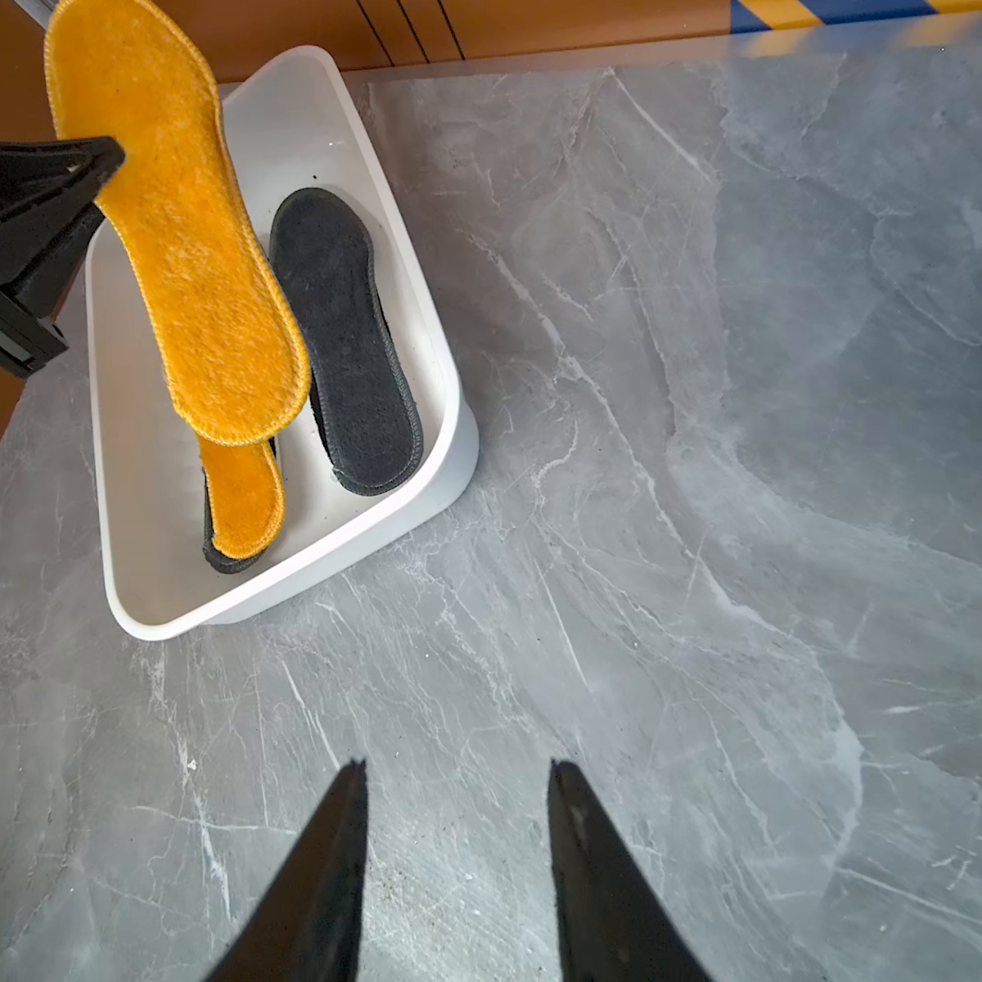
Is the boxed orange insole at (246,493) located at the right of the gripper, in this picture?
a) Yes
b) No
b) No
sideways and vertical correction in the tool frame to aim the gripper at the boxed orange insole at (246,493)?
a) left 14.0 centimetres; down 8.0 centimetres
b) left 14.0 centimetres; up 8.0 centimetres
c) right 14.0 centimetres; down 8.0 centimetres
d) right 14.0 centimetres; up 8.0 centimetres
a) left 14.0 centimetres; down 8.0 centimetres
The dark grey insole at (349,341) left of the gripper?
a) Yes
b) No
a) Yes
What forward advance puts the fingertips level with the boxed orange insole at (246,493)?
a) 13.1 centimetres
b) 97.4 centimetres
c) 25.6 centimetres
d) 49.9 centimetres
c) 25.6 centimetres
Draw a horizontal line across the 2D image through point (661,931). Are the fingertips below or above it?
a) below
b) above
b) above
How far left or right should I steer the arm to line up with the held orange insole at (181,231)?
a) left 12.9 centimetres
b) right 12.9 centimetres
a) left 12.9 centimetres
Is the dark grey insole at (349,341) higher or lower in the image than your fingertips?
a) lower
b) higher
b) higher
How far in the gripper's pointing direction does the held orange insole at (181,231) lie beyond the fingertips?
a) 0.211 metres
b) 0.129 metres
a) 0.211 metres
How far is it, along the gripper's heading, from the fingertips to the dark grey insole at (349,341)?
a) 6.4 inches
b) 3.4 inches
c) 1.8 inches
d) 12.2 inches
d) 12.2 inches
